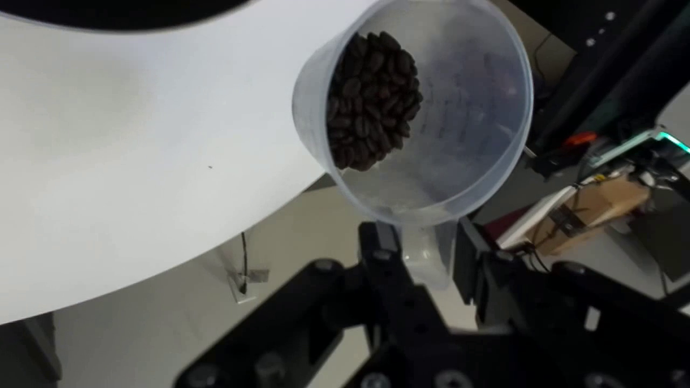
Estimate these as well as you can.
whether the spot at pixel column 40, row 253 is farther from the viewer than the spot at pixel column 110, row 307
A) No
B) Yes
A)
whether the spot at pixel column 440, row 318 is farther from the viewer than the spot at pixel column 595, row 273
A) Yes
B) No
B)
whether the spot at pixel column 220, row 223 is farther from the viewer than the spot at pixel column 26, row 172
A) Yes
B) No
A)
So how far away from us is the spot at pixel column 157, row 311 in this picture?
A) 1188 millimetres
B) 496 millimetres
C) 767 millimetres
A)
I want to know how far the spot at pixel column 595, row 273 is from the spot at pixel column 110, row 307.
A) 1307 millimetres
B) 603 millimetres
A)
